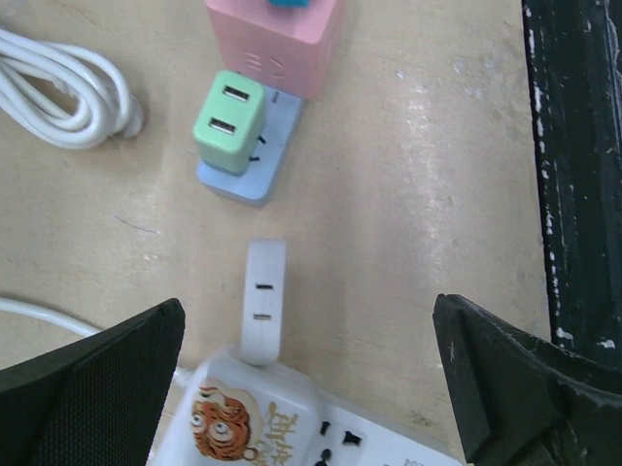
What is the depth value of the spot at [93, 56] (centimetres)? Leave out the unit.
24.3
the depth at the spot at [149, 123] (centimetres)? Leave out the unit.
27.9
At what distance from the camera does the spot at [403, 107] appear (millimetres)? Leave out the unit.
289
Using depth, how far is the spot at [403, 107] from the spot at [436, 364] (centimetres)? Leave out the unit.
17.5
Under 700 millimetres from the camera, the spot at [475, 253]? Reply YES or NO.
YES
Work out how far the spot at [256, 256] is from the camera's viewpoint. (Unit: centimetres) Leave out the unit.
18.1
